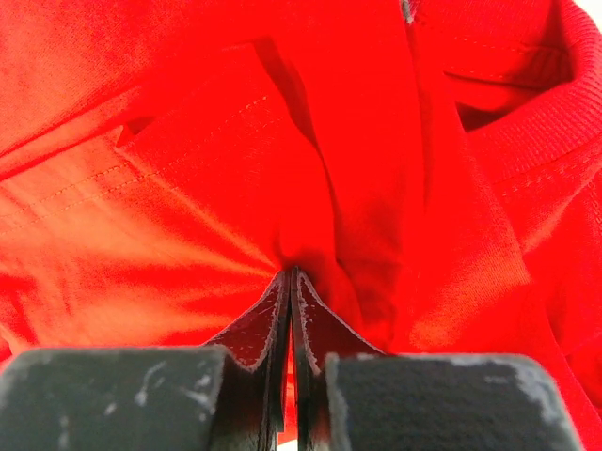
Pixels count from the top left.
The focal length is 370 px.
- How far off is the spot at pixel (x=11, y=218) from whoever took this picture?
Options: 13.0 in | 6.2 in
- 6.2 in
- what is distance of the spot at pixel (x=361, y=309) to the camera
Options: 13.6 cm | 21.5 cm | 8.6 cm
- 13.6 cm
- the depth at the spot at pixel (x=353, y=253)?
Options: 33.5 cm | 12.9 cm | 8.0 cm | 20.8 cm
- 12.9 cm
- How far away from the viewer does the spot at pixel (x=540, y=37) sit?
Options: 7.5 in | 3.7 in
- 3.7 in
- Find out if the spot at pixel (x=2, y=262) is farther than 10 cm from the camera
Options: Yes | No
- Yes
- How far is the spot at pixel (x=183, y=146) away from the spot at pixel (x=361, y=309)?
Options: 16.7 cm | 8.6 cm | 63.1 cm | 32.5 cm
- 8.6 cm
